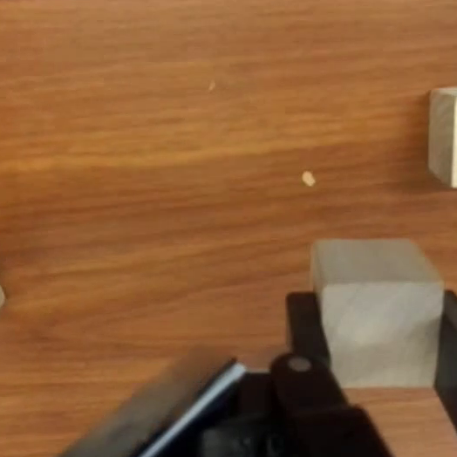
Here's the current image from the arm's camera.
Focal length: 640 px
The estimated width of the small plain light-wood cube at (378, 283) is 2.9cm.
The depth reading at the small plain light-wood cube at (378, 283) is 15.4cm.
